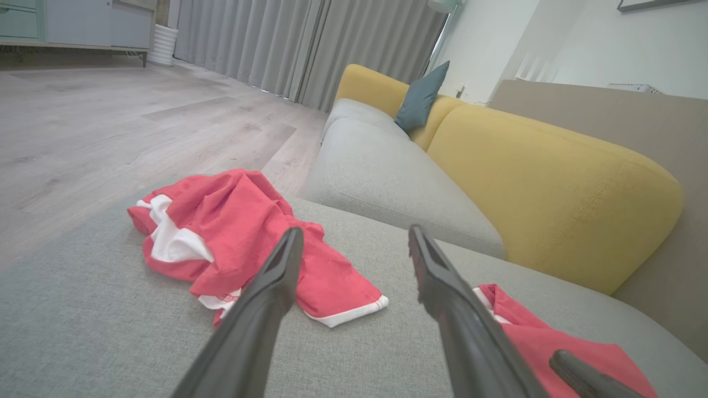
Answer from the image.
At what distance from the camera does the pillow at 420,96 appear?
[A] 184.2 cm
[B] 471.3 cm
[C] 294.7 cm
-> A
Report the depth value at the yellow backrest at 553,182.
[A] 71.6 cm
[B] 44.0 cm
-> A
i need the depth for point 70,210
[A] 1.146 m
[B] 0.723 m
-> B
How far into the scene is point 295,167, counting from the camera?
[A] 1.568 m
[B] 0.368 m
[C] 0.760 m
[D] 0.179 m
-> A
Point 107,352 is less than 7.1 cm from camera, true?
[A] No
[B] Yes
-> A
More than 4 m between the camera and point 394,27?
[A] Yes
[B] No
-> B
